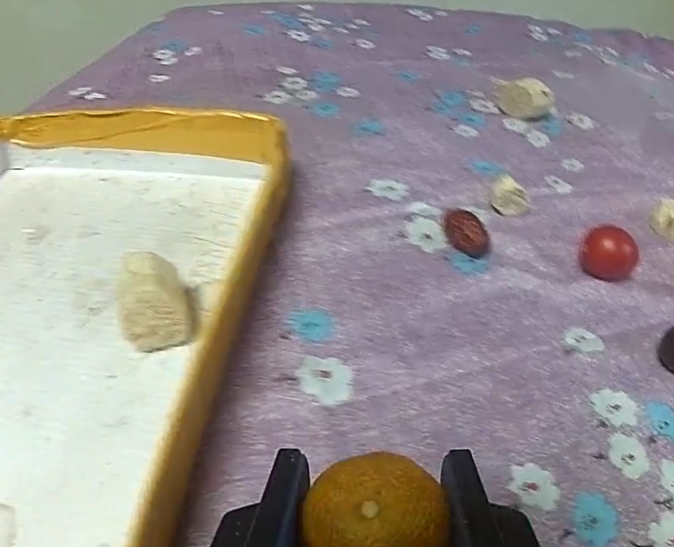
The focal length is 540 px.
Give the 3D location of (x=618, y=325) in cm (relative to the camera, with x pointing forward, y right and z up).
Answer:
(23.0, 13.4, -2.3)

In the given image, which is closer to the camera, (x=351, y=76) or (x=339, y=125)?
(x=339, y=125)

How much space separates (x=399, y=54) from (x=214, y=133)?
0.939 feet

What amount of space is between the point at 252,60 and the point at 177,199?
256 mm

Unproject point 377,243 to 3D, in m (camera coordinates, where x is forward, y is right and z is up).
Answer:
(0.274, 0.021, 0.016)

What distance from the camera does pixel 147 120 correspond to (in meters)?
0.31

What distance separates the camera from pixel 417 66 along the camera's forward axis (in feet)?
1.61

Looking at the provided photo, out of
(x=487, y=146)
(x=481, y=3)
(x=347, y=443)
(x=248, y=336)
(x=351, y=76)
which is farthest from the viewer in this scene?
(x=481, y=3)

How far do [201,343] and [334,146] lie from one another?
0.729ft

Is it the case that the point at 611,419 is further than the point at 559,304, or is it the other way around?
the point at 559,304

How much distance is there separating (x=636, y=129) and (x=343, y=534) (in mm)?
445

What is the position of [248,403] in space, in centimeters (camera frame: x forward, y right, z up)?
(19.8, -3.4, -4.9)

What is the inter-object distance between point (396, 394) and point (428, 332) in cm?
3.7

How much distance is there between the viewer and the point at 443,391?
20.3 cm

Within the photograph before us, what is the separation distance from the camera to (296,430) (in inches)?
7.43

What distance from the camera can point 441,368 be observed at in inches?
8.32

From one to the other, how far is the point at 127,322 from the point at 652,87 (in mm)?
544

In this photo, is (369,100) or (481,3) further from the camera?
(481,3)

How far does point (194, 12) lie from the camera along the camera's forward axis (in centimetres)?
65.7

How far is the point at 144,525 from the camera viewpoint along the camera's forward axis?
123 mm

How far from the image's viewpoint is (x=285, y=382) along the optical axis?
20.5cm

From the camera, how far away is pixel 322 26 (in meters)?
0.58

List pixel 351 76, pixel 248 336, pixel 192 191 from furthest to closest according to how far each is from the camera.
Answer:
pixel 351 76 > pixel 192 191 > pixel 248 336
